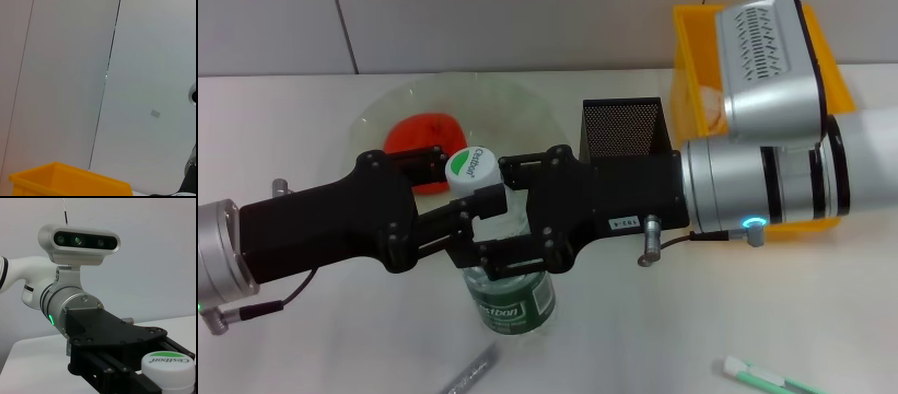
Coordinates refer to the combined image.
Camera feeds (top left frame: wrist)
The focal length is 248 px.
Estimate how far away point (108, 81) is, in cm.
86.7
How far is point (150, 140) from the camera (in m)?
0.82
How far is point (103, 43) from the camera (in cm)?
81.0
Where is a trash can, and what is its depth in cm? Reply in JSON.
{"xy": [66, 180], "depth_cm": 54.6}
